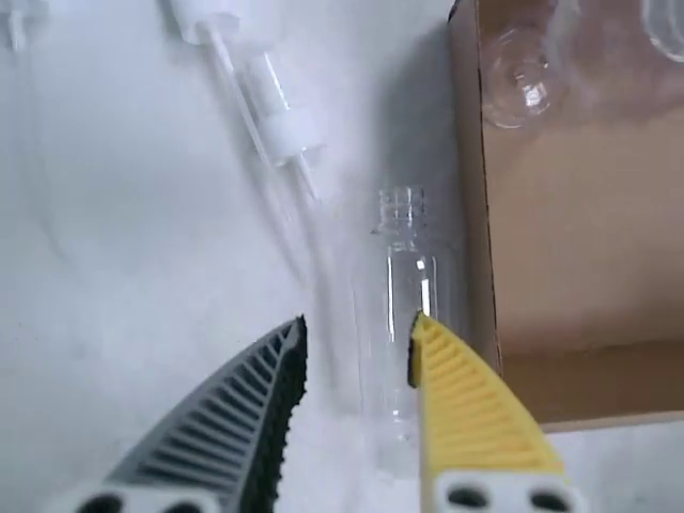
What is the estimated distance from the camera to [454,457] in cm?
8.6

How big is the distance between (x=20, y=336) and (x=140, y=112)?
4.66 inches

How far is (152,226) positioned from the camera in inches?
8.31

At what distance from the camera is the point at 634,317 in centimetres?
21.7

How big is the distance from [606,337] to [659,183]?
7.0cm

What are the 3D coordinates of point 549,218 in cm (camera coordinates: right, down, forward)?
(9.1, -1.5, 20.6)

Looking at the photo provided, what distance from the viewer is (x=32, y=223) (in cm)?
21.1

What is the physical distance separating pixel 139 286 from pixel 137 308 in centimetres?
1.0

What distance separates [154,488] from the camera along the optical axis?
0.255 feet

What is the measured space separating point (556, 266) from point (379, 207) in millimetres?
81

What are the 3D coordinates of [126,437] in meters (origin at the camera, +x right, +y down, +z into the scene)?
(-0.101, 0.089, 0.237)

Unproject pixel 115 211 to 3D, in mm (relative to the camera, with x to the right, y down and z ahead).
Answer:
(-94, -18, 210)

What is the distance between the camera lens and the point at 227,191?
0.207 metres

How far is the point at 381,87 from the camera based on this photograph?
0.648ft

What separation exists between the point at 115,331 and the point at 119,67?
0.115 metres

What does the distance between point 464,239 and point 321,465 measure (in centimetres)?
13.0

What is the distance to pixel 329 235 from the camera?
0.211 metres

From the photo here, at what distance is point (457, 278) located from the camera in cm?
21.5
